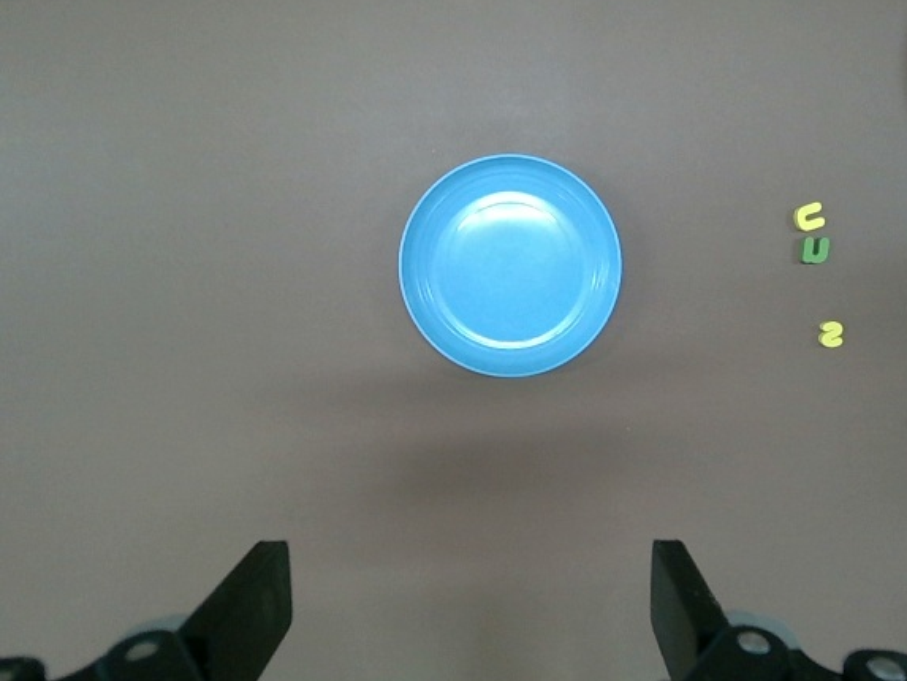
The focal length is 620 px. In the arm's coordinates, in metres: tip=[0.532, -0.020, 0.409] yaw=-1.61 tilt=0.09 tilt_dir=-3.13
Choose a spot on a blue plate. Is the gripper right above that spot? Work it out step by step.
Blue plate: pixel (512, 260)
Going straight down, the gripper lands at: (498, 312)
Error right in the picture ≈ 0.014 m
Error up in the picture ≈ 0.047 m
Picture right, in the arm's axes = (cos(yaw), sin(yaw)) = (cos(-1.61), sin(-1.61)) = (-0.039, -0.999)
Picture up, in the arm's axes = (-sin(yaw), cos(yaw)) = (0.999, -0.039)
Move = error right · picture right + error up · picture up = 0.014 · (-0.039, -0.999) + 0.047 · (0.999, -0.039) = (0.046, -0.016) m
Target = tip + move = (0.532, -0.020) + (0.046, -0.016) = (0.578, -0.036) m
Distance to move = √(0.046² + (-0.016)²) = 0.049 m
Lined up (within 0.02 m)? 0.049 ≥ 0.02, so no
